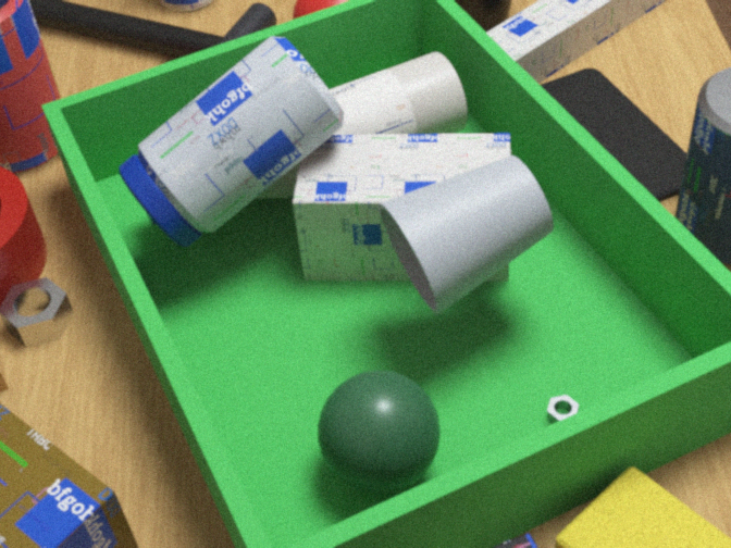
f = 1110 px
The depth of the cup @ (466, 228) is 60.2 cm.
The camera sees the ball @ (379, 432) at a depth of 57.0 cm.
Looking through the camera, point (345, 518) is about 60.6 cm away.
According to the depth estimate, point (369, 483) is 58.0 cm from the camera.
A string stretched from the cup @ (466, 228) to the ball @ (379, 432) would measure 12.0 cm.
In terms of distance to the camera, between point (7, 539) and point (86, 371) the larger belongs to point (86, 371).
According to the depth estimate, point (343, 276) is 72.2 cm from the camera.
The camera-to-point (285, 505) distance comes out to 61.4 cm.
